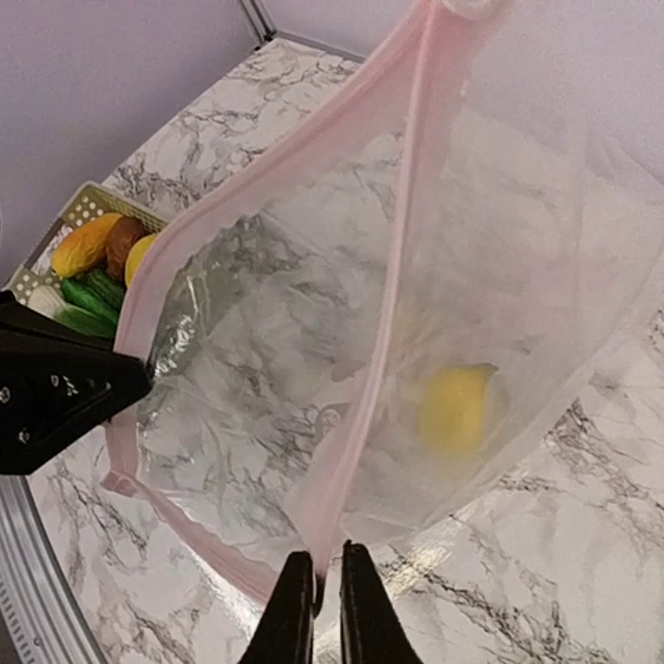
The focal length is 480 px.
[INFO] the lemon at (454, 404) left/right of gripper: right
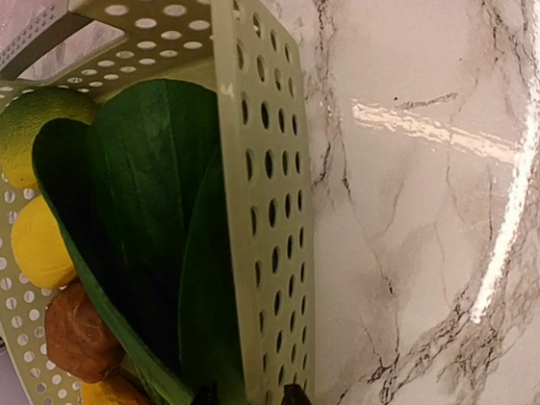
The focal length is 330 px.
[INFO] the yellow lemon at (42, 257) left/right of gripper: left
